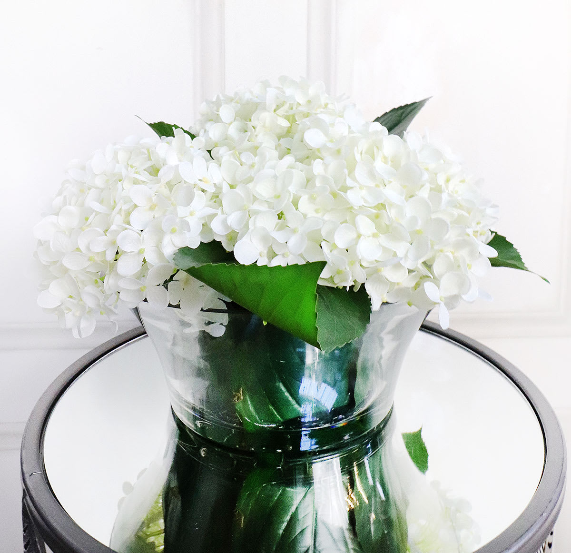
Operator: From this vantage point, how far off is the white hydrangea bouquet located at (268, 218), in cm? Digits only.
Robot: 52.2
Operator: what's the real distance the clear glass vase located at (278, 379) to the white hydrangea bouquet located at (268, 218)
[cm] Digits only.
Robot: 14.1
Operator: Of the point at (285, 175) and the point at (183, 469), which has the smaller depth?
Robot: point at (285, 175)
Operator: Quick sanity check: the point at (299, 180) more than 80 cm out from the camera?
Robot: no
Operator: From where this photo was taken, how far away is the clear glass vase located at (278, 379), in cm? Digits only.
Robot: 61.1
